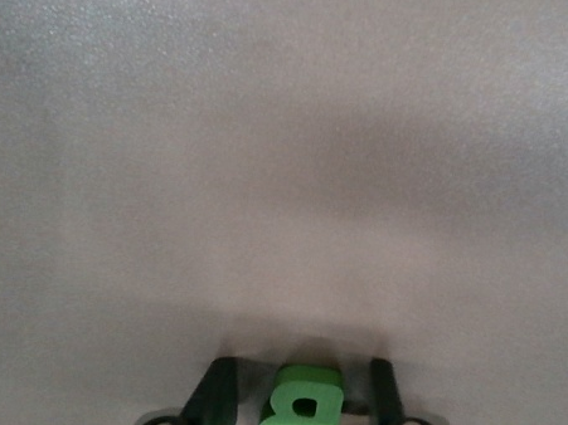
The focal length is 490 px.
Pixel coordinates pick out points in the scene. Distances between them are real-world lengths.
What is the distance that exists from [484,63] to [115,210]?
0.11 m

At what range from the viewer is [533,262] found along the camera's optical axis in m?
0.14

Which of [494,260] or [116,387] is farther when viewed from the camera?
[116,387]

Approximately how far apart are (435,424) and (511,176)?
8.5 centimetres

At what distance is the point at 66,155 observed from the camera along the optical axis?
0.14 metres

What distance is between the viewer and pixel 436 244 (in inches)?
5.51

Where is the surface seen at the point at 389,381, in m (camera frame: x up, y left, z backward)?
(-0.050, -0.031, -0.141)

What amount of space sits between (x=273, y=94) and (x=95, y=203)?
6.0 cm

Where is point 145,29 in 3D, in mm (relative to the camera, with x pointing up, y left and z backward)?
(48, 36, -133)

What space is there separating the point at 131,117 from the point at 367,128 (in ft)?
0.21

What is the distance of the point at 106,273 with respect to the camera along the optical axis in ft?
0.50

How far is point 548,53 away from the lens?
12.4cm

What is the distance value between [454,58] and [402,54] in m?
0.01

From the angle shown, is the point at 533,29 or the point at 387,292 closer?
the point at 533,29

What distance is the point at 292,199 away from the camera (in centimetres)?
14.1

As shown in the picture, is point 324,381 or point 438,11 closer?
point 438,11

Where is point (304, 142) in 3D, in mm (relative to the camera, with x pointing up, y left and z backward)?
(19, -6, -136)

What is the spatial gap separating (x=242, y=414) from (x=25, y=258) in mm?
82

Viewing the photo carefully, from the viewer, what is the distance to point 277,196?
0.462 feet

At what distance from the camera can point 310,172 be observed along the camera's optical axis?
138 millimetres

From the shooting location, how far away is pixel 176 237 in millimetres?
147
